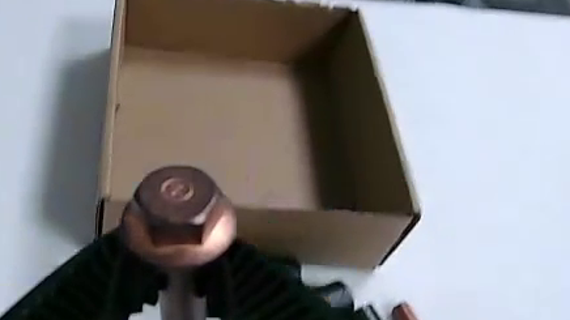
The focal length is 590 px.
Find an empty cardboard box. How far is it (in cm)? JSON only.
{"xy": [368, 133], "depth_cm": 33.4}
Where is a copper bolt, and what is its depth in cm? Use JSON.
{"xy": [177, 225], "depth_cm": 11.2}
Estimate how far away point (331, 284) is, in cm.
29.4
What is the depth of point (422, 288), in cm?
31.7
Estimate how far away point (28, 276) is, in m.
0.282
